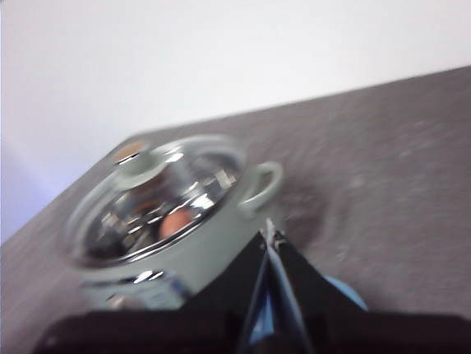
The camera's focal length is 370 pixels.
**Question:** What's the lateral misalignment of the lid relative to the jaws? Roughly is fine.
**Answer:** left by 7 in

**Question:** Determine how far the end effector tips are from the brown egg. Roughly is fine.
**Answer:** 14 in

**Question:** If the hand keeps moving straight where it points, how far until the fingertips are level with the lid? Roughly is fine.
**Answer:** 13 in

